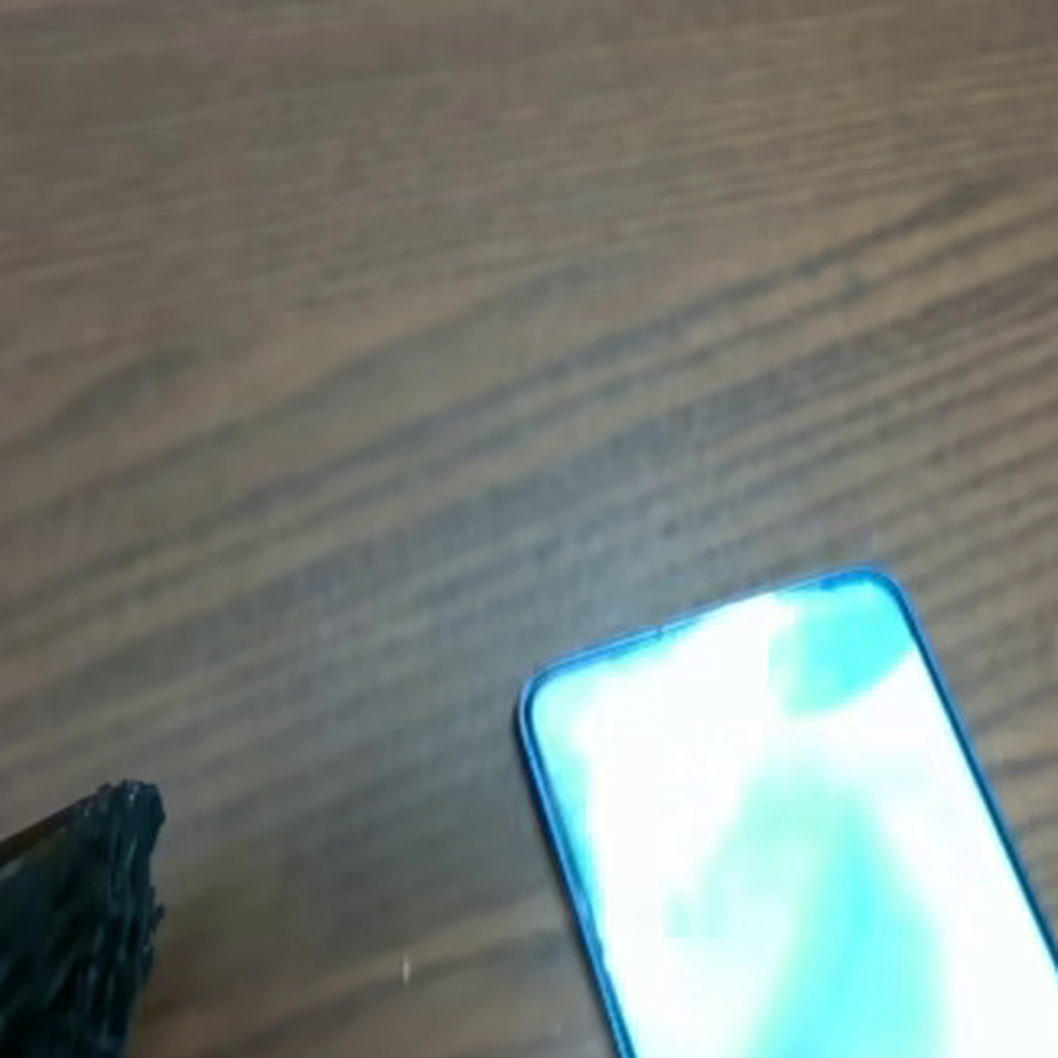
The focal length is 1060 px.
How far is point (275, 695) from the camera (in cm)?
18.5
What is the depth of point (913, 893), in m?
0.180
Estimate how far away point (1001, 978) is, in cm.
17.6
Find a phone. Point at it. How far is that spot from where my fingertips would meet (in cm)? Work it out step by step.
Where the fingertips would meet: at (655, 860), depth ≈ 9.5 cm
Phone: at (812, 926), depth ≈ 17.6 cm
Ahead = object depth − fingertip depth = 17.6 − 9.5 = 8.1 cm
Right of the fingertips ≈ 2.5 cm
Down from the fingertips ≈ 4.0 cm
Straight-line distance = √(ahead² + right² + down²) = √(8.1² + 2.5² + 4.0²) = 9.4 cm
